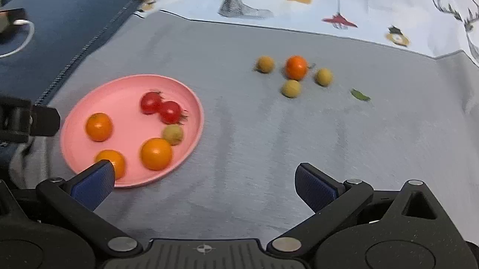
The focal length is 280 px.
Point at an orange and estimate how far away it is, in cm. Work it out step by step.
Pixel: (155, 151)
Edge pixels: (155, 138), (155, 170)
Size in pixels = 170 - 138 = 32 px
True size ≈ 3.9 cm
Distance from the camera = focal length × true size / size in pixels = 280 × 3.9 / 32 = 34.1 cm
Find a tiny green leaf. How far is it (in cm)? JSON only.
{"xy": [355, 93], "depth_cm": 40.0}
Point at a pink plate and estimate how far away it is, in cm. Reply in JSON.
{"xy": [117, 98], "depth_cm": 42.6}
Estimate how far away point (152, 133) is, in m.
0.377
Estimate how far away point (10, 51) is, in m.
0.338
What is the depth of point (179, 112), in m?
0.383
